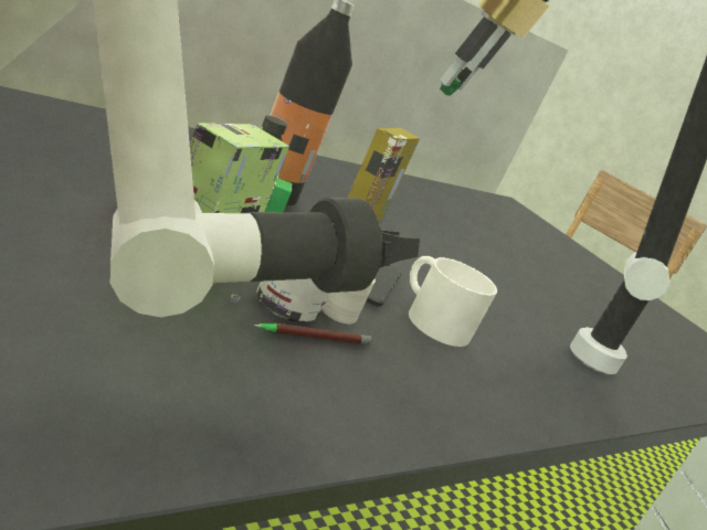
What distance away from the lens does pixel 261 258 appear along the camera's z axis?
0.55 meters

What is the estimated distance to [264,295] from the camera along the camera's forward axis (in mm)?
773

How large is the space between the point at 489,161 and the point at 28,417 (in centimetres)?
149.7

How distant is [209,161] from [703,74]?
0.63 metres

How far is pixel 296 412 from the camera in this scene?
63.2cm

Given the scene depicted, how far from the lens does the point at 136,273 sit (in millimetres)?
497

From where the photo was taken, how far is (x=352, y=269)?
58.3 cm

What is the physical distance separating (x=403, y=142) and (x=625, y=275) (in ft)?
1.22

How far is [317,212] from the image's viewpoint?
60.5 centimetres

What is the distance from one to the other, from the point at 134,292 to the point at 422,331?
460 millimetres

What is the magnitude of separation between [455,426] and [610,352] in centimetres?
38.0

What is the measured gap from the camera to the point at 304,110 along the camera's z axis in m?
1.03

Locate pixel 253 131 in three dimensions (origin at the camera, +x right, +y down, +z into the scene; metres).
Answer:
(-0.116, -0.154, 0.813)

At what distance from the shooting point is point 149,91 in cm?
47.8

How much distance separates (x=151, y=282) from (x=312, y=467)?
7.92 inches

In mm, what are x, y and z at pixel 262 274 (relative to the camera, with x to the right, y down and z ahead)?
(-72, 7, 560)

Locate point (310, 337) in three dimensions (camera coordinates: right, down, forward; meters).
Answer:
(-0.046, 0.078, 0.762)

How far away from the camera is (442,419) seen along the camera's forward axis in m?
0.72
